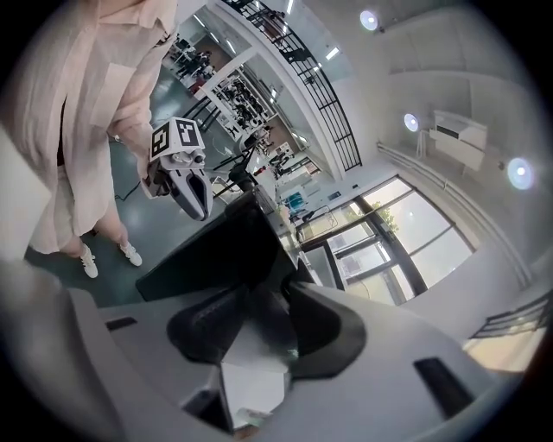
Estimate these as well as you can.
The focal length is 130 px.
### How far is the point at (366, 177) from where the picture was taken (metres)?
4.004 m

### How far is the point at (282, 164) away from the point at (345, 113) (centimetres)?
438.5 cm

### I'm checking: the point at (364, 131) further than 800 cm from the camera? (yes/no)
no

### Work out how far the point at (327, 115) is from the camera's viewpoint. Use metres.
3.421 m

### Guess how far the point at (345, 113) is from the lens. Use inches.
130.6 in

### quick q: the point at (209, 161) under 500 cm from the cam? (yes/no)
yes

